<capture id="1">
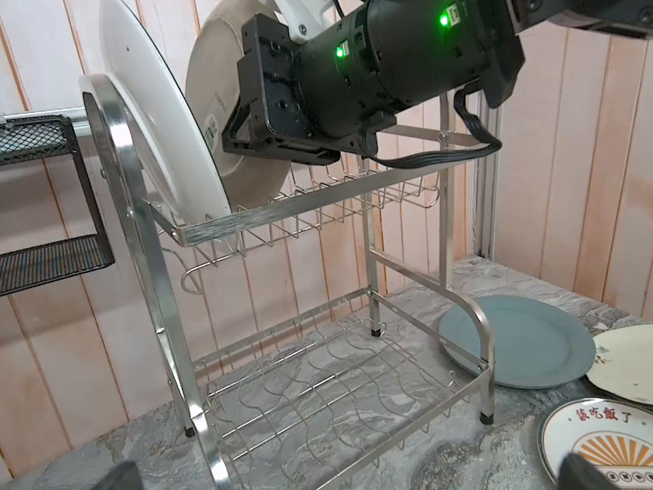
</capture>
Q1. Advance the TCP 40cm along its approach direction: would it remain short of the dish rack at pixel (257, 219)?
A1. nope

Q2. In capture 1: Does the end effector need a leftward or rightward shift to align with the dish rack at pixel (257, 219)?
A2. left

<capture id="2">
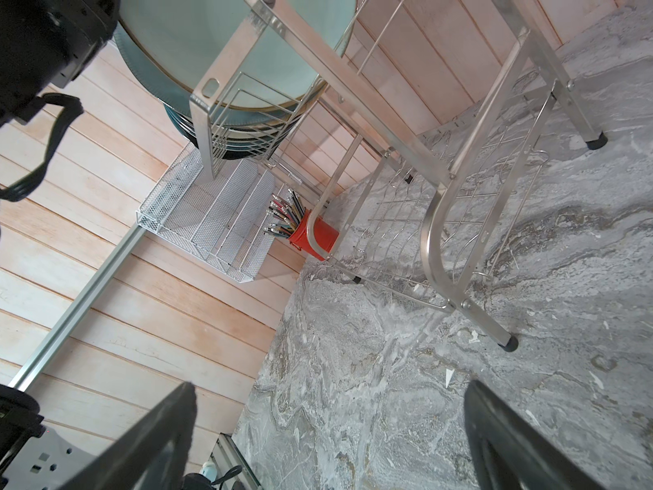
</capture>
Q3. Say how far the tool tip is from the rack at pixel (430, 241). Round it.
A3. 16cm

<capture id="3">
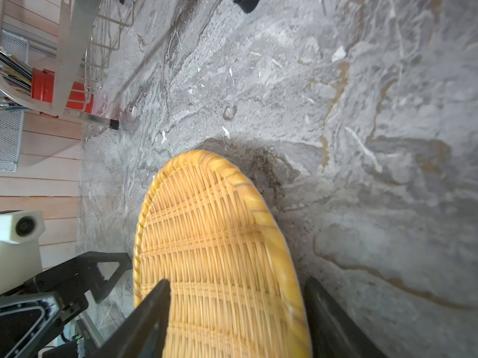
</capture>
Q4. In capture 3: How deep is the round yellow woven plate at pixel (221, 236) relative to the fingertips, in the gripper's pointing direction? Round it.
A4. 3cm

